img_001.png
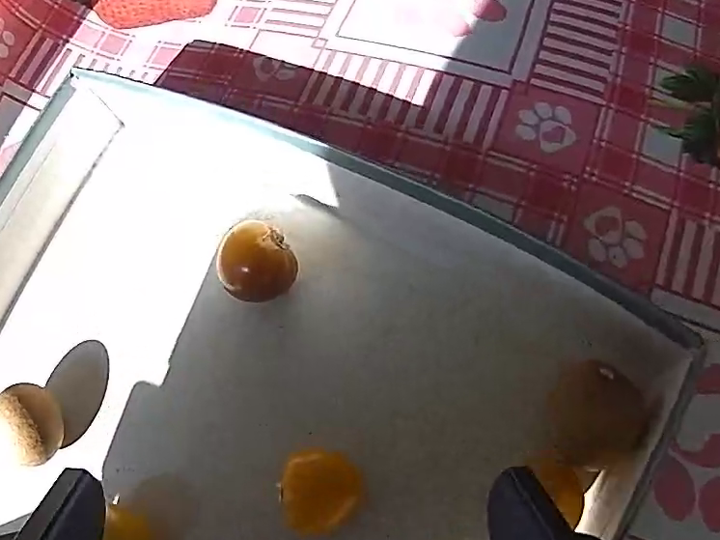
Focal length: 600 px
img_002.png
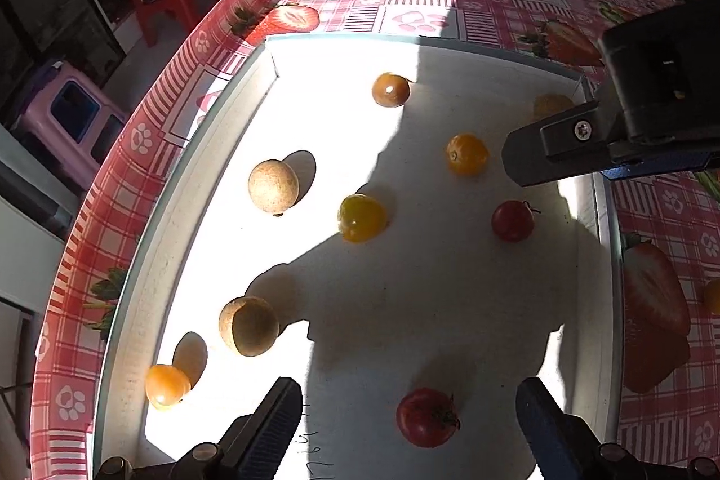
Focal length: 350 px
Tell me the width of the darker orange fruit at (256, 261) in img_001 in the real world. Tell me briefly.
2.2 cm or so.
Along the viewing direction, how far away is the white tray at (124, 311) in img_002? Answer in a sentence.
The depth is 11.7 cm.
